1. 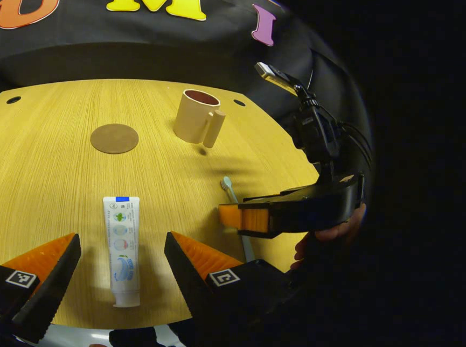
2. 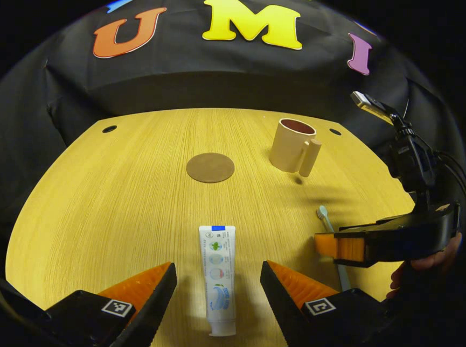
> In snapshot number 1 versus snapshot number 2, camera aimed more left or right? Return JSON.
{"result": "right"}
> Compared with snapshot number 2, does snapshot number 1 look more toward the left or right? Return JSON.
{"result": "right"}
